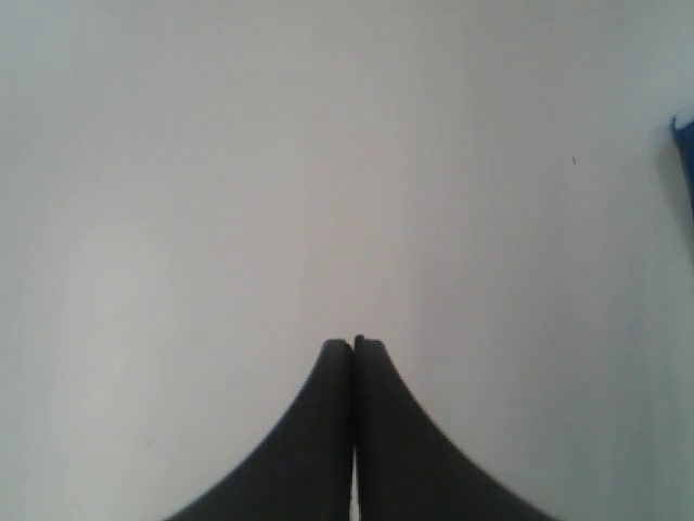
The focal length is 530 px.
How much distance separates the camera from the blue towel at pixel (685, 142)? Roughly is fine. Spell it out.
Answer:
Three hundred thirty-three millimetres.
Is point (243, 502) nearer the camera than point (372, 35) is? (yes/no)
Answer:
Yes.
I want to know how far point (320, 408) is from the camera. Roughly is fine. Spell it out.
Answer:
Eighty-six millimetres.
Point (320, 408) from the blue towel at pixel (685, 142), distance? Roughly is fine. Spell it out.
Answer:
Three hundred thirty-eight millimetres.
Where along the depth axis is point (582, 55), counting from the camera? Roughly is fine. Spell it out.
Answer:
Three hundred forty-one millimetres.
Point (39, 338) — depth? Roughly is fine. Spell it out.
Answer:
Two hundred seventy-two millimetres.
